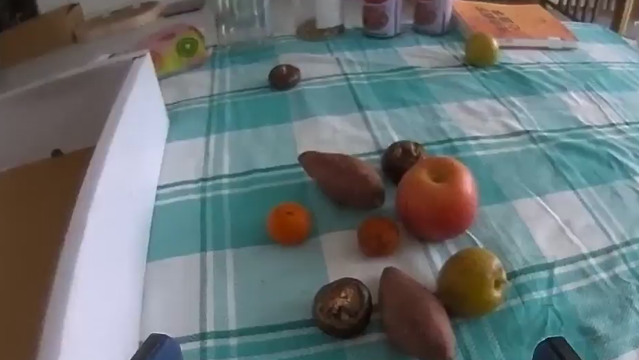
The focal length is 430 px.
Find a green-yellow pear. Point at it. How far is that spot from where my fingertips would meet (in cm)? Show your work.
Where the fingertips would meet: pixel (353, 328), depth ≈ 13.1 cm
Green-yellow pear: pixel (471, 281), depth ≈ 27.4 cm
Forward = object depth - fingertip depth = 27.4 - 13.1 = 14.3 cm
Right of the fingertips ≈ 7.8 cm
Down from the fingertips ≈ 0.8 cm
Distance = √(forward² + right² + down²) = √(14.3² + 7.8² + 0.8²) = 16.3 cm
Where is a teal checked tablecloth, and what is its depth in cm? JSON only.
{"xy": [602, 188], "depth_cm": 38.9}
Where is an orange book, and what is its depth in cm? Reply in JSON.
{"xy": [512, 23], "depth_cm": 63.9}
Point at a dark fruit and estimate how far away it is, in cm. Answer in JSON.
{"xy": [284, 77], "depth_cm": 51.3}
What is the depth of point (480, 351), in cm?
27.4
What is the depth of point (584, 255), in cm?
32.9
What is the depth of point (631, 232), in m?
0.347
